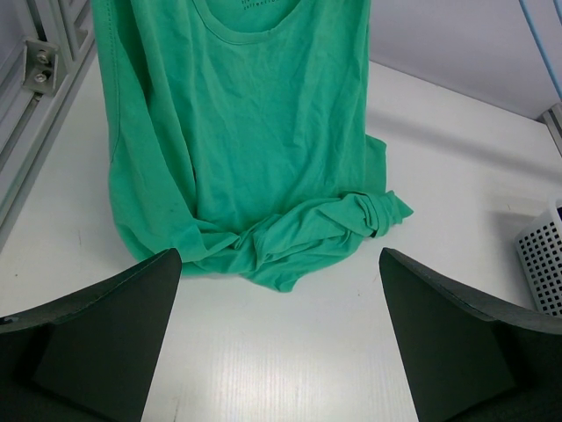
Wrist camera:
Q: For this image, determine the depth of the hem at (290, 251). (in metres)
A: 0.412 metres.
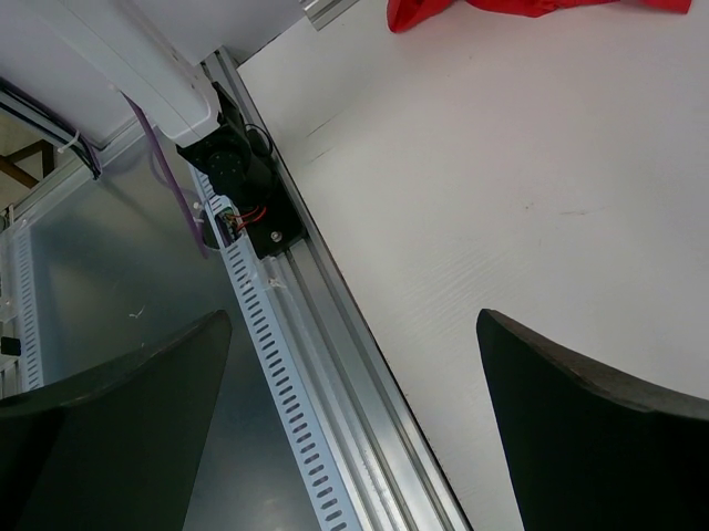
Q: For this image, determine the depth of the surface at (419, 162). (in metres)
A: 0.499 metres.
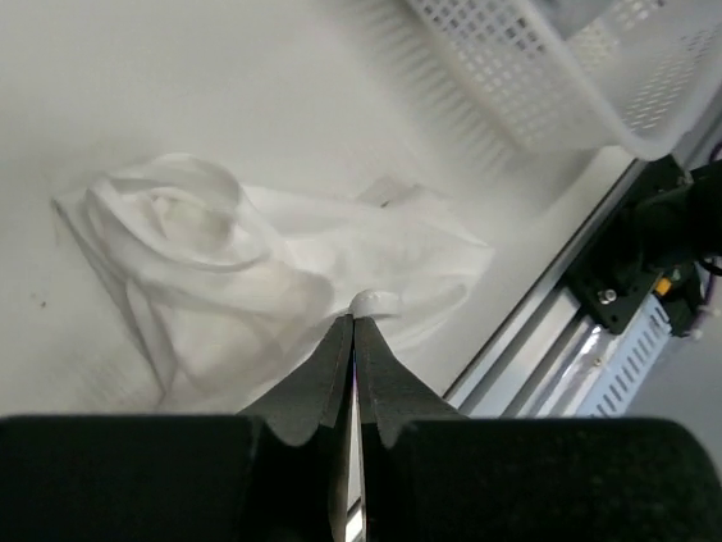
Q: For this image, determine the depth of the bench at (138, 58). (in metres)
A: 0.297 metres.
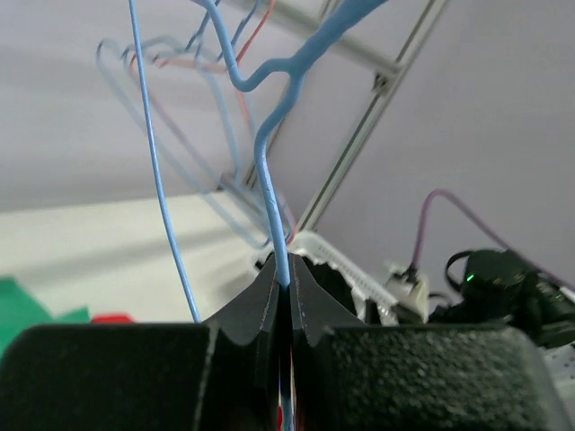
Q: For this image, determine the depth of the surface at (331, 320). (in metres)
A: 0.080 metres.
